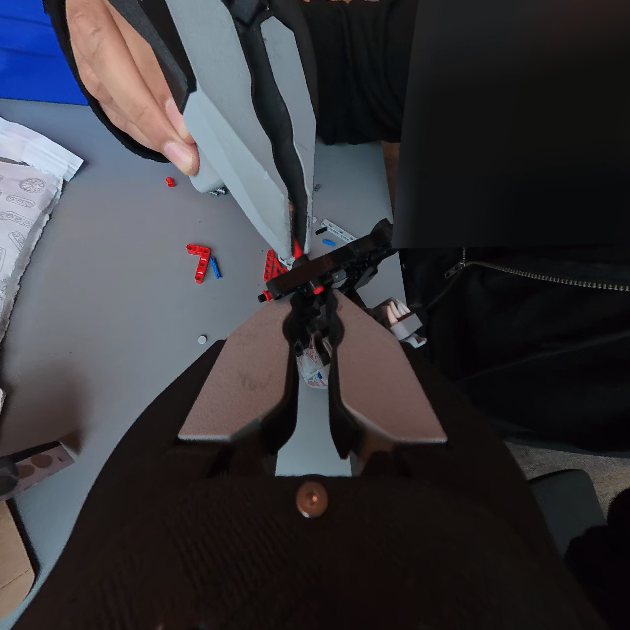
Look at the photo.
Query: How much distance separates the camera from the black lego model located at (327, 265)?
Result: 11.9 centimeters
Query: Of the white beam located at (337, 232) and the grey table located at (119, 306), which lies nearer to the camera?
Result: the grey table
Query: How far is the red L-beam located at (202, 263) away from the grey table located at (119, 306)?
Result: 8.6 centimeters
Query: From the camera, how far is the red L-beam located at (202, 263)?
Result: 28.0 centimeters
Query: the depth at pixel (410, 443)?
Result: 6.3 centimeters
Query: How distant is the black lego model located at (327, 265) from the booklet located at (20, 211)?
Result: 30.4 centimeters
Query: Could you figure out which of the booklet located at (20, 211) and pixel (7, 573) is farther away?
Result: the booklet located at (20, 211)
